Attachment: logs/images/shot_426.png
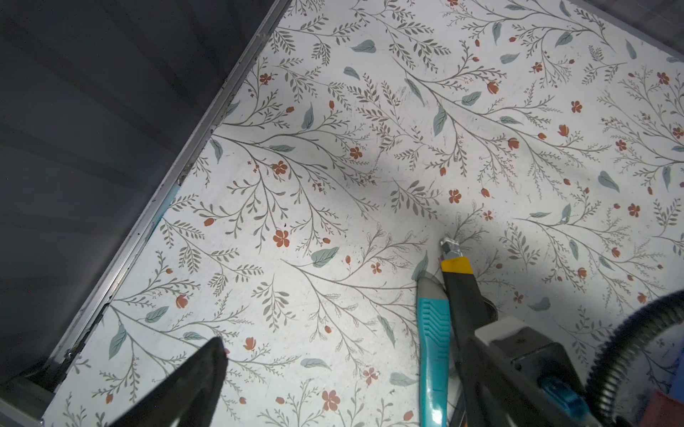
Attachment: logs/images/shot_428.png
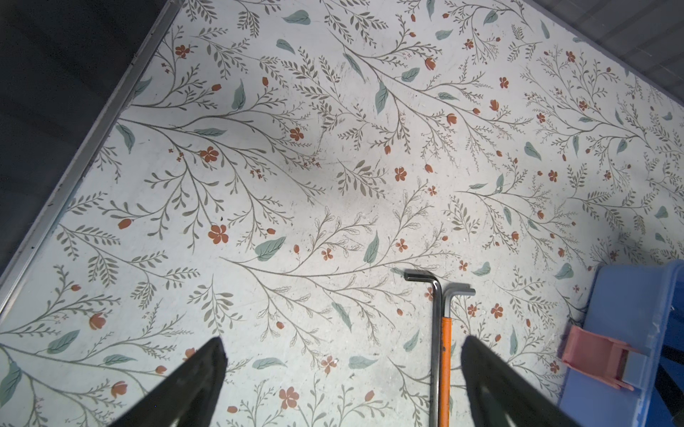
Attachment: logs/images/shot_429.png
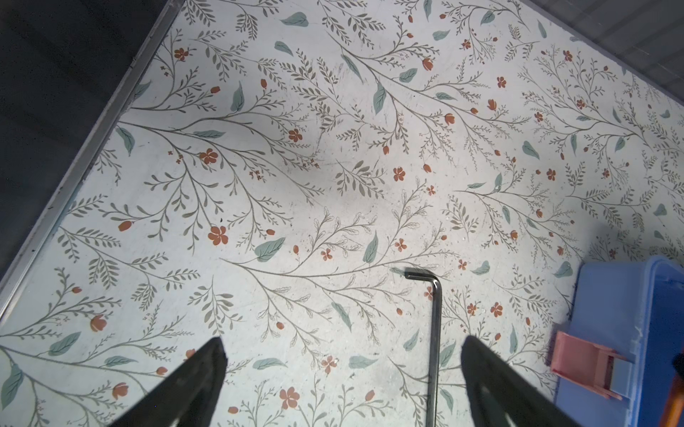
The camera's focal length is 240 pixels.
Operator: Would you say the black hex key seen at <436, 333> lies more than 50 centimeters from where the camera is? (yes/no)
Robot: No
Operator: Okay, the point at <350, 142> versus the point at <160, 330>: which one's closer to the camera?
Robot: point at <160, 330>
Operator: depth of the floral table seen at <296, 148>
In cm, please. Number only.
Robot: 26.7
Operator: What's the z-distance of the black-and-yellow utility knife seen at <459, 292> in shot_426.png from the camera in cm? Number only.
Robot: 25.0
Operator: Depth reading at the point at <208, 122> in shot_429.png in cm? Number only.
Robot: 25.0
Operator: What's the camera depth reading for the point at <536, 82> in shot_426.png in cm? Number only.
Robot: 32.1
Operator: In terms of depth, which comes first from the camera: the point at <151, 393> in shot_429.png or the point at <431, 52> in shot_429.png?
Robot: point at <151, 393> in shot_429.png
